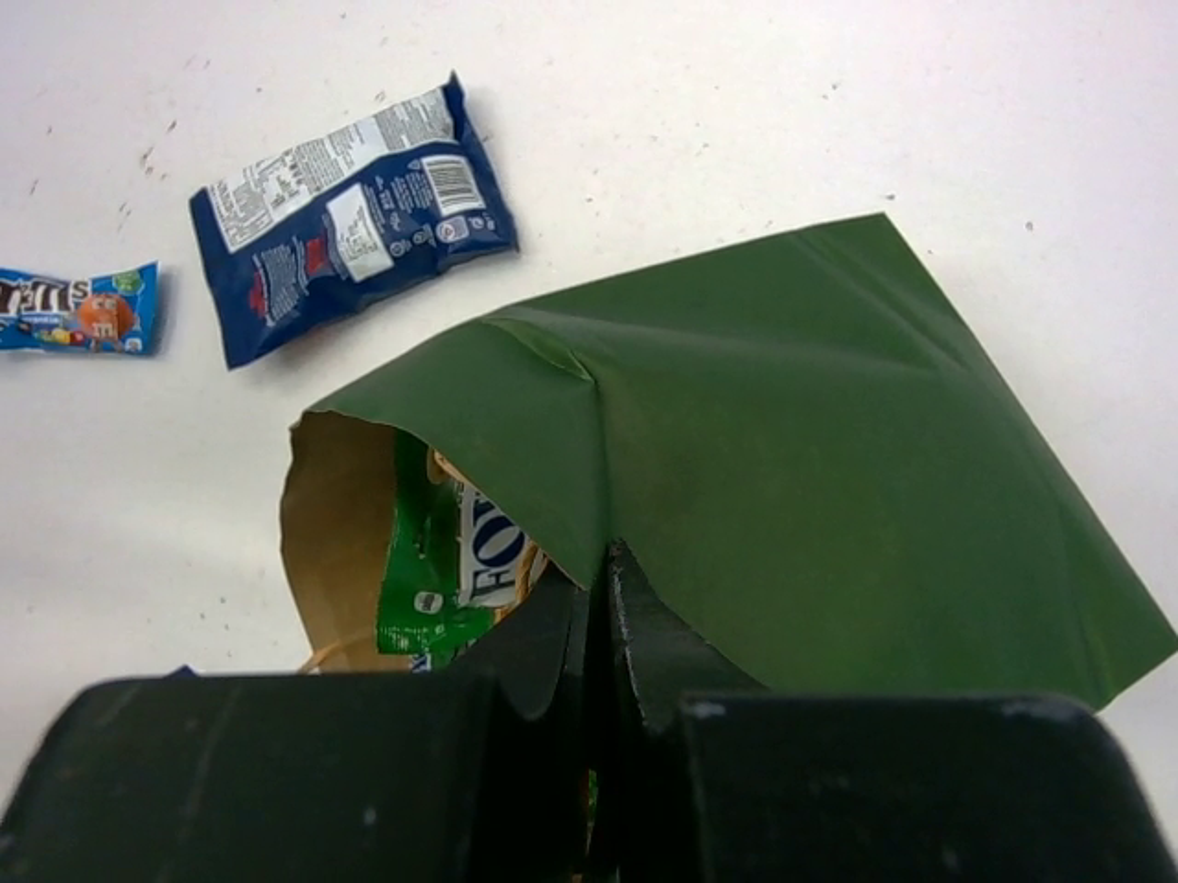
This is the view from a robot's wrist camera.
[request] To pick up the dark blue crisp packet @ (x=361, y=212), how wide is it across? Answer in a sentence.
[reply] It measures about 10.8 cm.
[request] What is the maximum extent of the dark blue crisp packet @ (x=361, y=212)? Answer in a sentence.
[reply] It measures roughly 19.0 cm.
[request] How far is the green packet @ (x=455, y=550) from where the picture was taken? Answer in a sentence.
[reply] The camera is 17.0 cm from the green packet @ (x=455, y=550).
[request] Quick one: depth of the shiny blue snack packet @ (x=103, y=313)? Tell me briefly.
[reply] 46.9 cm, roughly.
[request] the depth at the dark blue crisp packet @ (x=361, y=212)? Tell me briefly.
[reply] About 42.3 cm.
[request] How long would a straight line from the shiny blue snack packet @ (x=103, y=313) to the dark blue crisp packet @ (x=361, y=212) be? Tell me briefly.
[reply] roughly 19.8 cm
